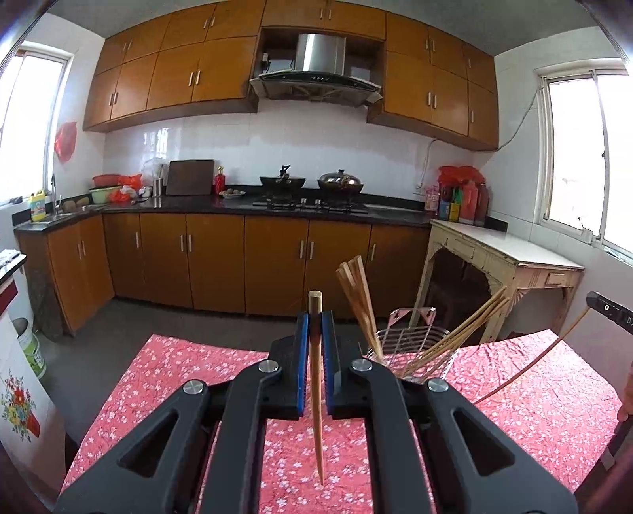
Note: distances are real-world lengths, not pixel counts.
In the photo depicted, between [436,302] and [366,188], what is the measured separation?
3.492ft

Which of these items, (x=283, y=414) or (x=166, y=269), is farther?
(x=166, y=269)

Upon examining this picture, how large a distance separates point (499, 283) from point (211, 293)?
161.1cm

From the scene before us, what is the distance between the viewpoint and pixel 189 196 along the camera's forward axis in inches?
66.80

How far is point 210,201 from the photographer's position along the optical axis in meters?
1.52

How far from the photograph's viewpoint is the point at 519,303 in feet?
4.34

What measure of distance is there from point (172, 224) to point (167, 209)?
0.325 ft

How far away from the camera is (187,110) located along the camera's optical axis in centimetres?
142.1

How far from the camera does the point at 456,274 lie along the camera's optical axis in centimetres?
151.5

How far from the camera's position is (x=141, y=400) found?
0.889 feet

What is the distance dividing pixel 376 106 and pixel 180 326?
204.5cm

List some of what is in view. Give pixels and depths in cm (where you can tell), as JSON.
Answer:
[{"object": "wooden chopstick", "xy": [315, 380]}, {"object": "kitchen floor", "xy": [166, 316], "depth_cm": 142.7}, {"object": "wire utensil basket", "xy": [412, 352]}, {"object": "red floral tablecloth", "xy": [173, 363], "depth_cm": 37.2}]

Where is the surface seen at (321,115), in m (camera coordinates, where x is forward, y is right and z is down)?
(1.697, 0.041, -1.114)

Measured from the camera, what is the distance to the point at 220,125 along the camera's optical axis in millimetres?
1656

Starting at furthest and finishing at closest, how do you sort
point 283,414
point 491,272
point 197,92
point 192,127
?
point 192,127 → point 197,92 → point 491,272 → point 283,414

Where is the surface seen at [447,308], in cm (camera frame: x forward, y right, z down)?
(120.3, 73.3, 28.7)

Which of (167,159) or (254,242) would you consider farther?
(167,159)

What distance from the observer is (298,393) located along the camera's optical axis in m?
0.07
